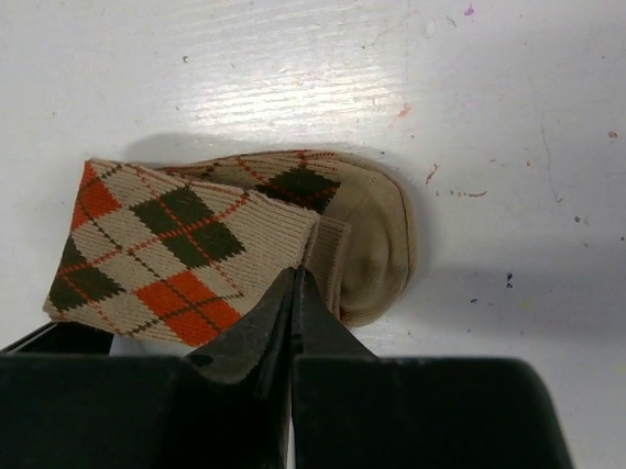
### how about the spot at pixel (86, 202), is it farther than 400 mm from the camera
no

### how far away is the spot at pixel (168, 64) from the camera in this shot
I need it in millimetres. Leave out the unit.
202

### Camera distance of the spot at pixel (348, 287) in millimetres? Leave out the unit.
186

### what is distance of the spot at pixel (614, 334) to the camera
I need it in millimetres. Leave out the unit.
162

